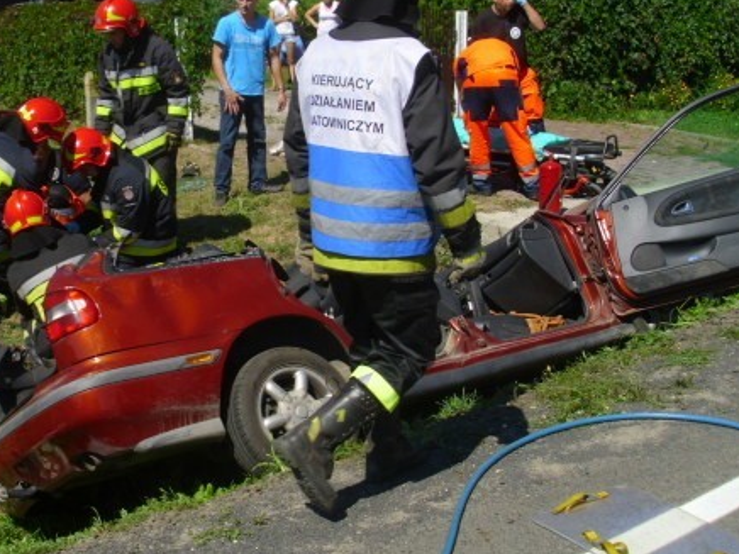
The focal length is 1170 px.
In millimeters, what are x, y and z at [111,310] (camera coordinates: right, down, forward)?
(-1012, 133, 4589)

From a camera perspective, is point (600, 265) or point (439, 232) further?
point (600, 265)

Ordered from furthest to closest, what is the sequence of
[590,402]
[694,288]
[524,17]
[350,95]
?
[524,17] > [694,288] > [590,402] > [350,95]

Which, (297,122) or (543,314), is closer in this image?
(297,122)

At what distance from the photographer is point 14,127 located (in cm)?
783

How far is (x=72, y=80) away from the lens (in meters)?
14.1

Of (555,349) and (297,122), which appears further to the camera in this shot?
(555,349)

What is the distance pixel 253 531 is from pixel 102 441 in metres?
0.80

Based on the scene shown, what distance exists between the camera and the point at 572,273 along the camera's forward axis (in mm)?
5766

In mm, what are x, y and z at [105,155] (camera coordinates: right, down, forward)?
(-1604, -743, 7118)

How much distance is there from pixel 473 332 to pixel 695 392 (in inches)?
40.2

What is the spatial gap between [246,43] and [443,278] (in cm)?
485

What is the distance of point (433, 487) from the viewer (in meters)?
4.33

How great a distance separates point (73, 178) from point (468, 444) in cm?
361

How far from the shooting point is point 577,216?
586 centimetres

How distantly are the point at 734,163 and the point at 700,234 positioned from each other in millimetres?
482

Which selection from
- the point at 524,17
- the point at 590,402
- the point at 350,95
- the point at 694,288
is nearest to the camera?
the point at 350,95

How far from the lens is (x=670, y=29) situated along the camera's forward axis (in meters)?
15.9

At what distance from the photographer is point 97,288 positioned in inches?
182

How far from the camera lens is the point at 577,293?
5.80 metres

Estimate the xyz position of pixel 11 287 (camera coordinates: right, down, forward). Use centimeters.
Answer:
(-210, 6, 686)

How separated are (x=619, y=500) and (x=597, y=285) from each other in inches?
71.9

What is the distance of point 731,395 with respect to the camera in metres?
5.07
